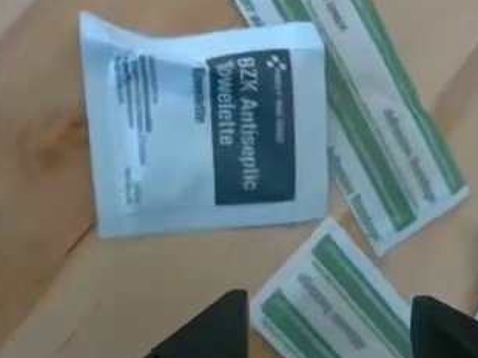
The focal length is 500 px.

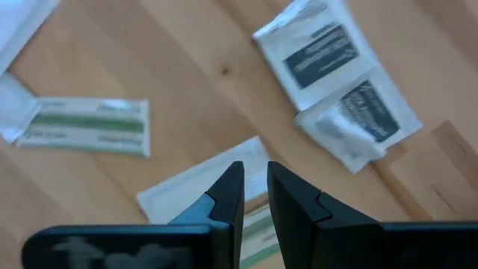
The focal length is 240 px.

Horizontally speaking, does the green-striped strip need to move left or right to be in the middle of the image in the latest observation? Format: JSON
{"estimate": "right"}
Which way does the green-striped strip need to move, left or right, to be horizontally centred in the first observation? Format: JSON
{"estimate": "left"}
